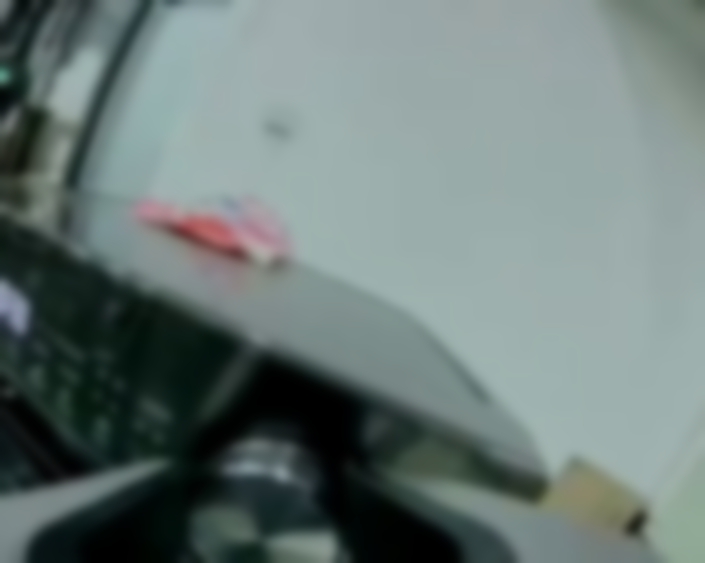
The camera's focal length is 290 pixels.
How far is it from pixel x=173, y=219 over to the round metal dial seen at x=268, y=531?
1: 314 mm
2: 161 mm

1: 314 mm

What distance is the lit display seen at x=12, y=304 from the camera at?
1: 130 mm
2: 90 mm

2: 90 mm

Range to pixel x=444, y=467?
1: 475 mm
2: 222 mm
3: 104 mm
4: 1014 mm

3: 104 mm

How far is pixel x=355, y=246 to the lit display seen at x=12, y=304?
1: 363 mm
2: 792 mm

2: 792 mm

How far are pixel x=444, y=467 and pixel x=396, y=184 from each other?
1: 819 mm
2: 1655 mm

1: 819 mm

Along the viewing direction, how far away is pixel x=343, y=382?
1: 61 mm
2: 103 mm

2: 103 mm

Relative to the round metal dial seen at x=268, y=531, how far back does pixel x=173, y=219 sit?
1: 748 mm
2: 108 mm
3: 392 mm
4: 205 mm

4: 205 mm

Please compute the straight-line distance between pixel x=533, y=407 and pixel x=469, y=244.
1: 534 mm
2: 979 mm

1: 534 mm

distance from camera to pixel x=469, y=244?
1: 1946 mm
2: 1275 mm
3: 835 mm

3: 835 mm

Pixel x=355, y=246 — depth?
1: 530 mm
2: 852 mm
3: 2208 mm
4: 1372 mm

2: 852 mm

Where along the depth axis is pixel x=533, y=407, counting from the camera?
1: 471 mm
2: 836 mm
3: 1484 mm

2: 836 mm

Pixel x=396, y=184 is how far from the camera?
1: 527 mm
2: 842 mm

2: 842 mm

